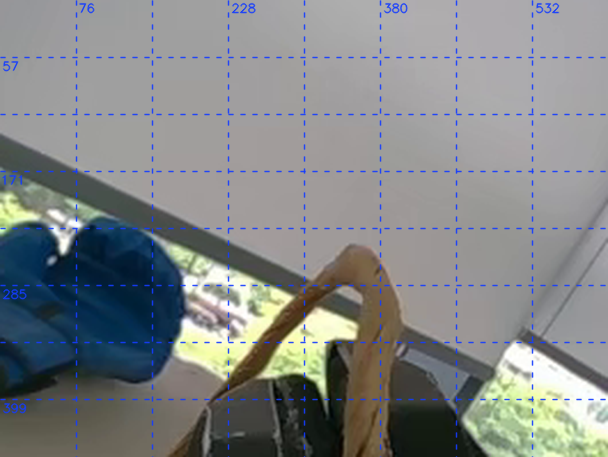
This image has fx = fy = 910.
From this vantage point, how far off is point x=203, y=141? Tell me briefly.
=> Roughly 39.7 inches from the viewpoint.
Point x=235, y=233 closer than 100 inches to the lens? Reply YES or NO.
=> YES
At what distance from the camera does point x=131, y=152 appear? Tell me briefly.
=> Around 37.6 inches.
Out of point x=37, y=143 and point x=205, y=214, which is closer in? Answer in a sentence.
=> That's point x=37, y=143.
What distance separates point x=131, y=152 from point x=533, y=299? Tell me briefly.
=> 32.7 inches or so.
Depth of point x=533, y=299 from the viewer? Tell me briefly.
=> Maybe 60.6 inches.
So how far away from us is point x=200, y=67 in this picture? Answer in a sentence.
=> It's about 38.2 inches away.
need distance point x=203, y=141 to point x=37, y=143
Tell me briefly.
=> Close to 7.6 inches.
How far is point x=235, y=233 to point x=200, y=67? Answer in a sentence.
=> The distance is about 8.3 inches.
